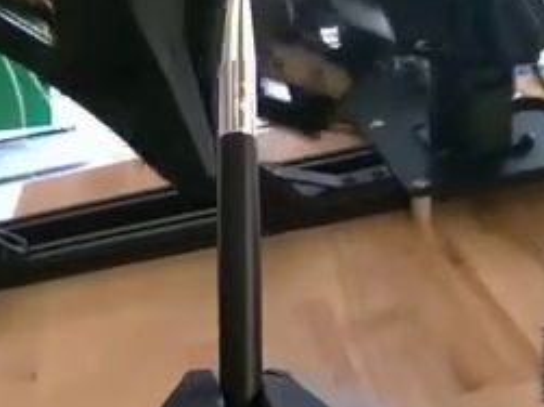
> depth of the point at [235, 146]
Answer in inches. A rough figure will do.
Approximately 4 in.
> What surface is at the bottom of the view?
It is a light brown surface that looks like wood.
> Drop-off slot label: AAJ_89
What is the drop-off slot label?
AAJ_89
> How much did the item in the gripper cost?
I can't tell its price from a photo.
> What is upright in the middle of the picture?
A slim dark stick with a shiny metallic upper part
